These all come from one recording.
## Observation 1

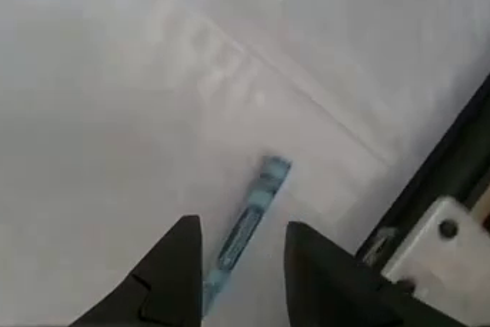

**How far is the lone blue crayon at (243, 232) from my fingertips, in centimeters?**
approx. 7.4 centimetres

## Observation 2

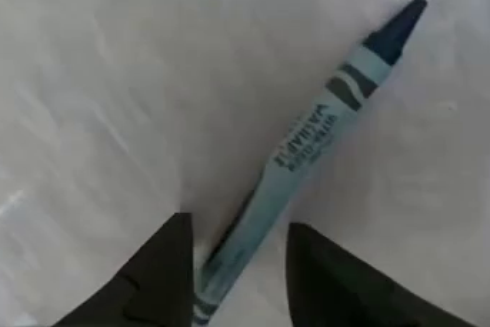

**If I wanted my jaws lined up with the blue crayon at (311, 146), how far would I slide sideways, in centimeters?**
right 1.1 centimetres

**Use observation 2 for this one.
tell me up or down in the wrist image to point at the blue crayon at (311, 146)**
up

